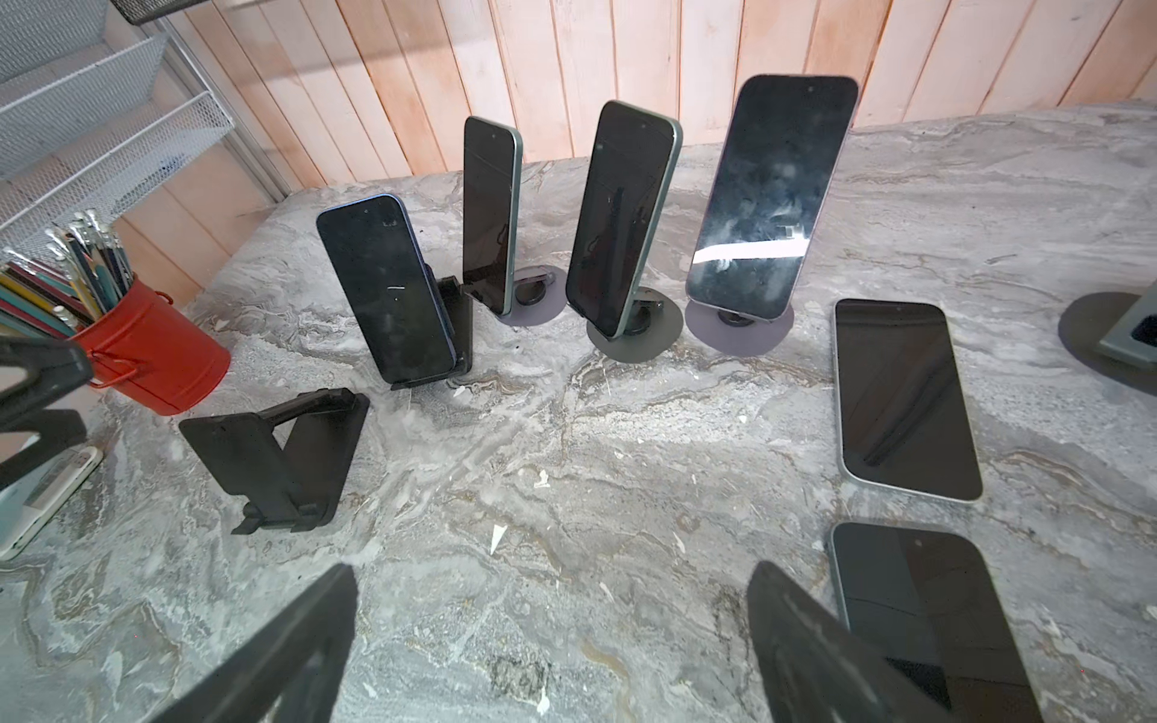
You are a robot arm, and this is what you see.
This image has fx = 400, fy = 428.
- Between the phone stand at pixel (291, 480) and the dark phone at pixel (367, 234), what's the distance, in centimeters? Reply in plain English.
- The actual distance between the phone stand at pixel (291, 480) and the dark phone at pixel (367, 234) is close to 18.3 cm.
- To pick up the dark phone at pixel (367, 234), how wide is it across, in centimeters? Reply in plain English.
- The real-world width of the dark phone at pixel (367, 234) is close to 7.4 cm.
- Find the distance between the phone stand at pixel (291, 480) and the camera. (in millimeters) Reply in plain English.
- From the viewpoint of this photo, the phone stand at pixel (291, 480) is 301 mm away.
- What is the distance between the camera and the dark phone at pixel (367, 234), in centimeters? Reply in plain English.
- From the viewpoint of this photo, the dark phone at pixel (367, 234) is 31.7 cm away.
